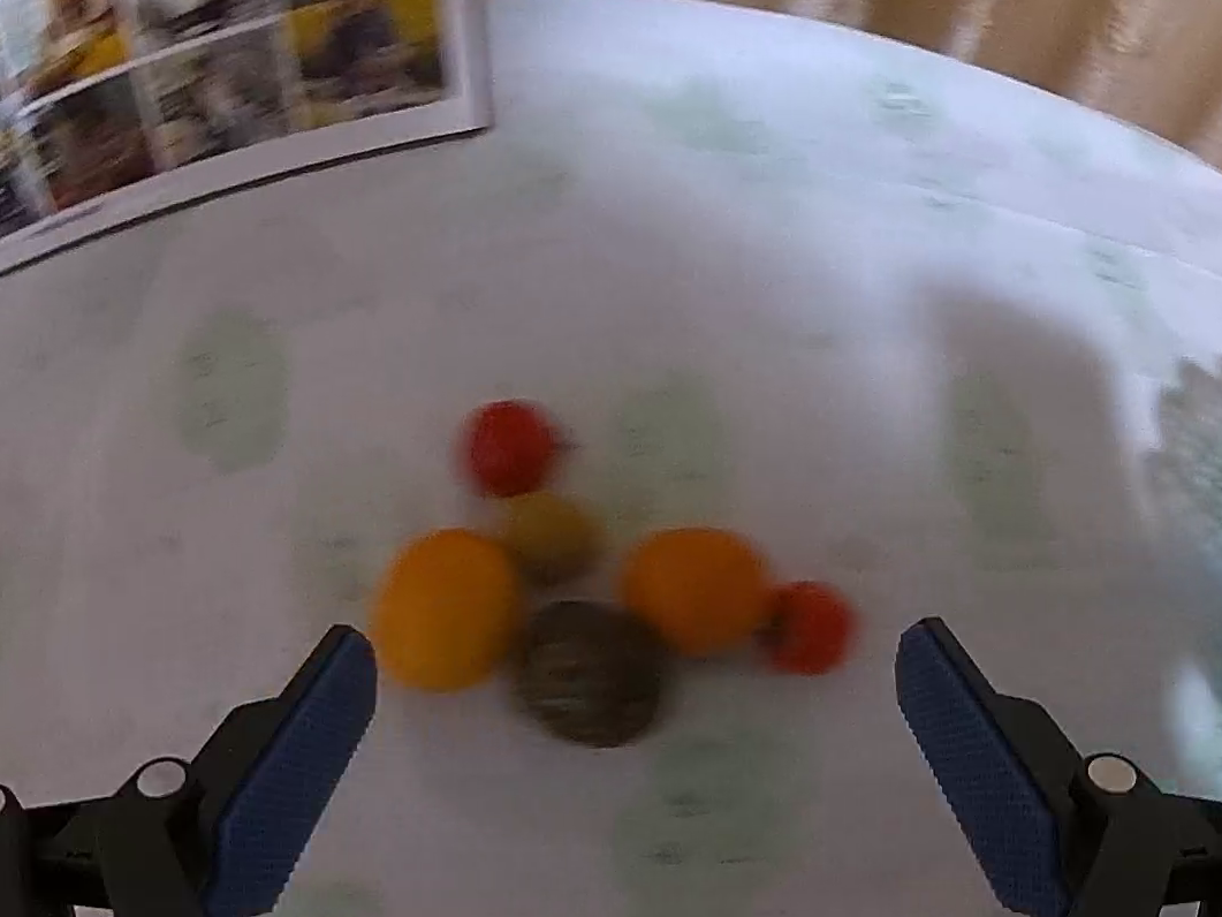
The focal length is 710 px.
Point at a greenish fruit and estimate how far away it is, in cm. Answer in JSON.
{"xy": [548, 532], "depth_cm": 18.9}
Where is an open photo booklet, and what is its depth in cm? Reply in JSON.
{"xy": [183, 53], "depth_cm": 21.7}
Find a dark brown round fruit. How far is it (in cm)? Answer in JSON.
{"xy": [592, 671], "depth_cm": 16.3}
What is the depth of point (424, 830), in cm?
16.3
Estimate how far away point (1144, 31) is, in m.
0.434
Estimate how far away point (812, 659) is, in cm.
18.5
